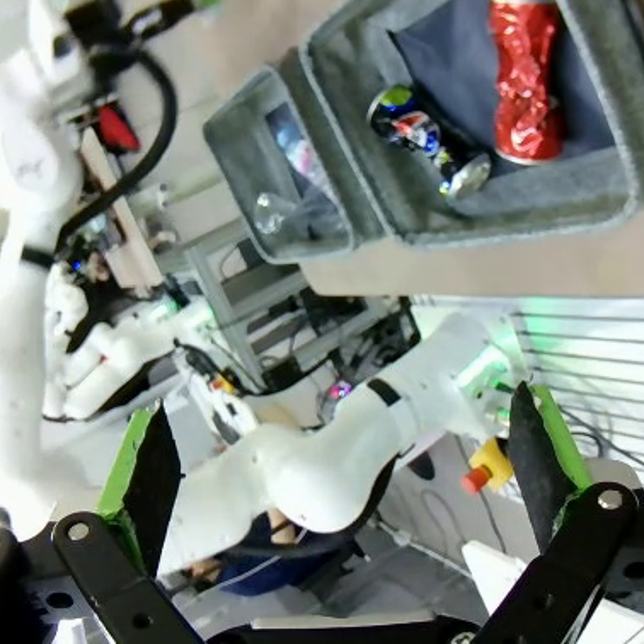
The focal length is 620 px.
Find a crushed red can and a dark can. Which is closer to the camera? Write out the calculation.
Crushed red can: pixel (523, 14), depth ≈ 37.5 cm
Dark can: pixel (402, 120), depth ≈ 53.7 cm
Depths: 37.5 < 53.7
Closer to the camera: crushed red can
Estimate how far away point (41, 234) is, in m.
0.63
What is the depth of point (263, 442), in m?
0.82
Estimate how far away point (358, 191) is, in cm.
63.7
